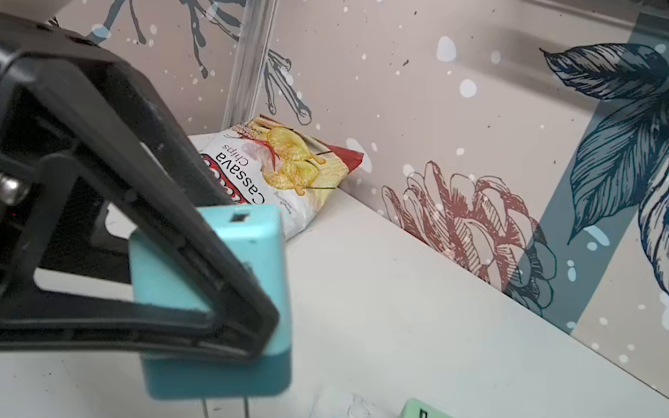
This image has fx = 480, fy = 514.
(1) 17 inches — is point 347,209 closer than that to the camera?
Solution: no
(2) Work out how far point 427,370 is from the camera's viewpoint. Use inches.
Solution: 18.9
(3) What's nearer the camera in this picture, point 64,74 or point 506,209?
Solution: point 64,74
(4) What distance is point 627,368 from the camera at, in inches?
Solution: 24.6
